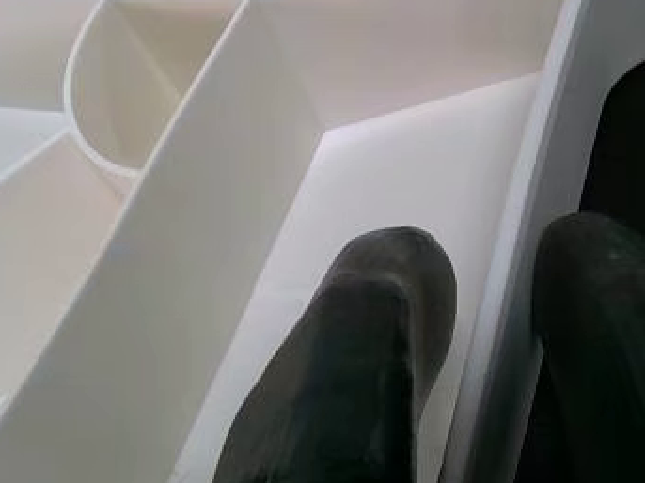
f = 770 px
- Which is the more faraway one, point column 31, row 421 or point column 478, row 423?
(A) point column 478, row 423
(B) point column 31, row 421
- B
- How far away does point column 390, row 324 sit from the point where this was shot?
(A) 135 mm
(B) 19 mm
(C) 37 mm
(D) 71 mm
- D
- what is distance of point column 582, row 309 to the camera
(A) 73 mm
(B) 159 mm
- A
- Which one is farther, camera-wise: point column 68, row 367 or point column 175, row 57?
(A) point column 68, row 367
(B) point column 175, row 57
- B
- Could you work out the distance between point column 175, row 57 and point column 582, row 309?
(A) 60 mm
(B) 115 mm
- B
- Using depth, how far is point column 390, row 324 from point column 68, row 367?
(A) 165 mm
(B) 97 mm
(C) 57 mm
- C
